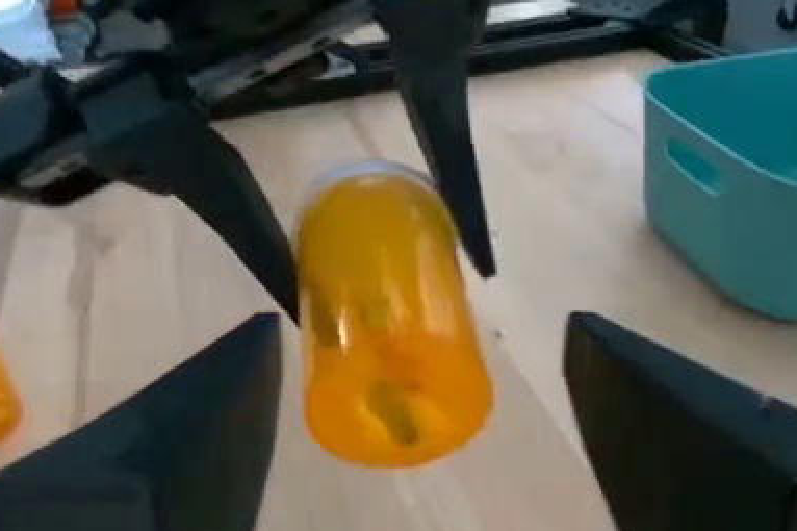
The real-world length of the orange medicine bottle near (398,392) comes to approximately 6.9 cm.
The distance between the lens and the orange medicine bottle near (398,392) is 13.3 cm.
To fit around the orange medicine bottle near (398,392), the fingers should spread 3.6 cm.
